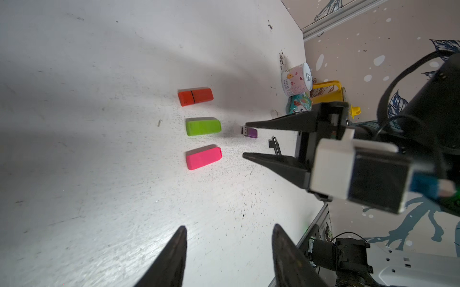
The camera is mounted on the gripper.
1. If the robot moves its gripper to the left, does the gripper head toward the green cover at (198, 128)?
Yes
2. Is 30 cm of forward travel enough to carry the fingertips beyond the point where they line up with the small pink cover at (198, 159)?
Yes
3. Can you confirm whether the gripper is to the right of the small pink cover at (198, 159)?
Yes
